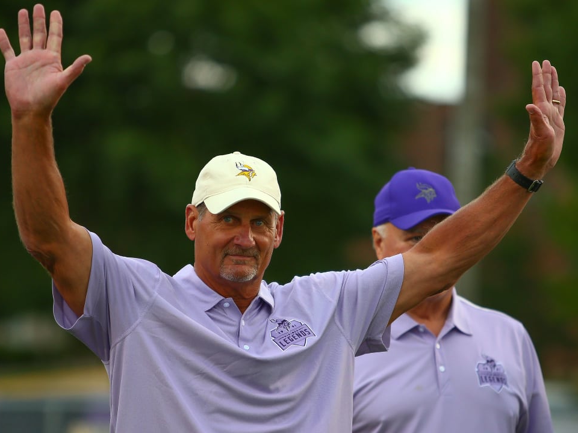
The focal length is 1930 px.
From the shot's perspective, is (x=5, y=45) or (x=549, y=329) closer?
(x=5, y=45)

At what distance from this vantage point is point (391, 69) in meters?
39.5

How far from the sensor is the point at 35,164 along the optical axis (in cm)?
561

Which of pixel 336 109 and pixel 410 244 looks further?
pixel 336 109

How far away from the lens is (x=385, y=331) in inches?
264

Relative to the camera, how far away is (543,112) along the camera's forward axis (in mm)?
6591

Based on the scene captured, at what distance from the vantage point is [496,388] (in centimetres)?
775

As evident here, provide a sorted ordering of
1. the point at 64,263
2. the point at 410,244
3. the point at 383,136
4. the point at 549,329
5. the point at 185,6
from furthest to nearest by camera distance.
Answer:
the point at 549,329
the point at 383,136
the point at 185,6
the point at 410,244
the point at 64,263

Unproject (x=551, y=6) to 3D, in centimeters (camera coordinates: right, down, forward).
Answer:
(402, -322, 2960)

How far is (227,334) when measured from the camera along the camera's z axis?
6.29 meters

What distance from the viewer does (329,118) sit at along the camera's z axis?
123 ft

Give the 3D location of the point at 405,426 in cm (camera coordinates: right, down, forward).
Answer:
(45, 82, 754)

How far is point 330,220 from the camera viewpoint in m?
39.2

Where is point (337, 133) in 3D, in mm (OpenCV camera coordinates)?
(919, -1570, 36641)

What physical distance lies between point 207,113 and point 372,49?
171 inches

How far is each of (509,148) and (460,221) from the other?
6383 cm

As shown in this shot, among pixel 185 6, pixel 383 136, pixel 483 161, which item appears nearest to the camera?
pixel 185 6

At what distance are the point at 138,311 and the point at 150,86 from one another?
2950 cm

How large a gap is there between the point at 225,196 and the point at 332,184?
31286mm

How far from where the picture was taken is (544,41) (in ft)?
93.5

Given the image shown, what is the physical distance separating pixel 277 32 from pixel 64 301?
30225mm

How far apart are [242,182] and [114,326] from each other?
2.35 ft

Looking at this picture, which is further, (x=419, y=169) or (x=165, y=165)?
(x=165, y=165)
